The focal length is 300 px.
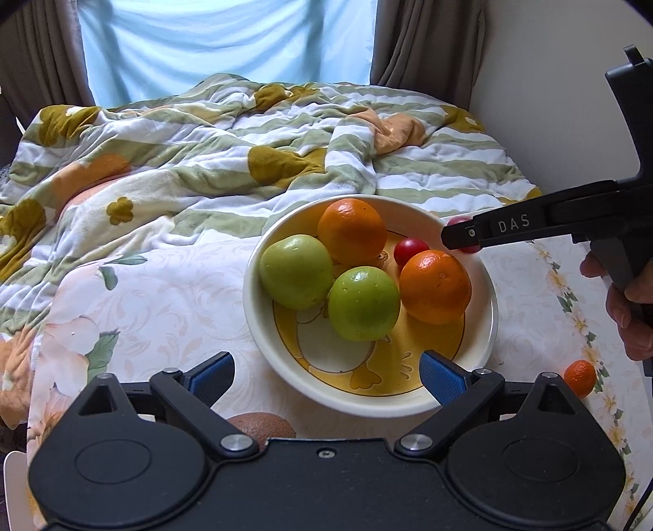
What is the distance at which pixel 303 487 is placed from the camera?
0.049 m

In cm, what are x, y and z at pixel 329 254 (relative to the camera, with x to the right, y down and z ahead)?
(0.2, -2.3, 22.4)

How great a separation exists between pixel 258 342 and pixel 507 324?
0.219 metres

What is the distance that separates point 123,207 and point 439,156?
0.781 m

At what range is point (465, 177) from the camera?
68.0 cm

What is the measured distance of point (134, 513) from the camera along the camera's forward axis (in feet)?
0.112

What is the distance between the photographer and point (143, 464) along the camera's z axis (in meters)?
0.047

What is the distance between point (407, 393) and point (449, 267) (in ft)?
0.313

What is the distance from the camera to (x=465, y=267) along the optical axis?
25.0cm

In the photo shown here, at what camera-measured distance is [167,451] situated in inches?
2.07

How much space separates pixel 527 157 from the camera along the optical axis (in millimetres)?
834

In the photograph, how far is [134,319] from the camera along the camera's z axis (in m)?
0.229

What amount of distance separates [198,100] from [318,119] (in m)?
0.442

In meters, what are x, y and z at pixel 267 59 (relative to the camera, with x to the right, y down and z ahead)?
(-0.259, -0.987, 1.038)

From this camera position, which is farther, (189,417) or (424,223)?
(424,223)

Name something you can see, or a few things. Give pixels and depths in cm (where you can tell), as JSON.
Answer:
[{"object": "small mandarin", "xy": [580, 378], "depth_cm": 19.0}, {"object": "brown fruit", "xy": [261, 425], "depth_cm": 16.3}, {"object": "cream bowl", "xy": [250, 286], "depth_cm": 21.5}, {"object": "small red fruit", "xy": [410, 251]}, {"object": "rumpled striped quilt", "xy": [204, 163], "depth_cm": 59.0}]

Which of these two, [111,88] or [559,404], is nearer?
[559,404]

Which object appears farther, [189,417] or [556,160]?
[556,160]
